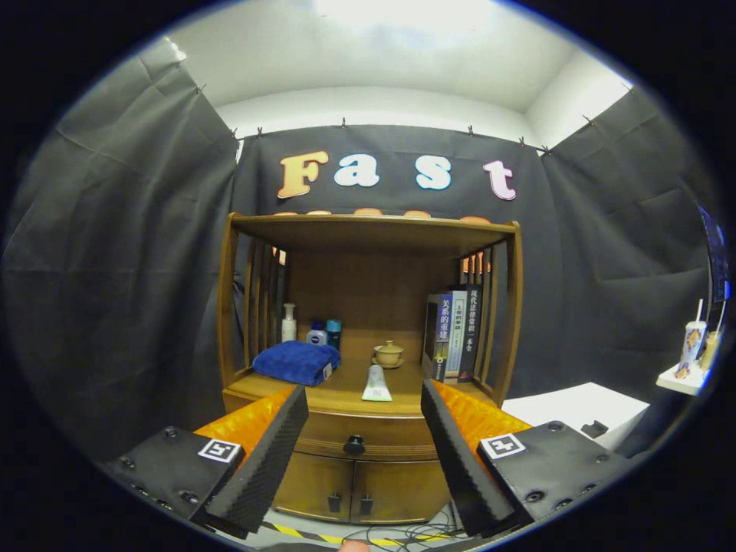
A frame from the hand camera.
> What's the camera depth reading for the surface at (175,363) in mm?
763 mm
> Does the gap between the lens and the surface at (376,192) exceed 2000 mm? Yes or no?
No
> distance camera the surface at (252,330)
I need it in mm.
580 mm
